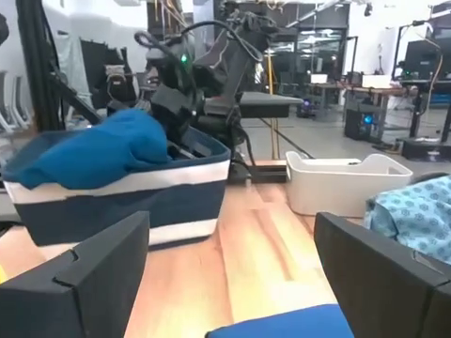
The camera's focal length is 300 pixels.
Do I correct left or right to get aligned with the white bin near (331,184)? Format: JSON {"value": "right"}
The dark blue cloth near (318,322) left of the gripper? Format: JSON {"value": false}
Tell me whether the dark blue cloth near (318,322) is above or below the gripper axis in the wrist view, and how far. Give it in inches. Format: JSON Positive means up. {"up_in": -5.1}
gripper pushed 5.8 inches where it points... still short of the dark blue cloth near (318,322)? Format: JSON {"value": false}
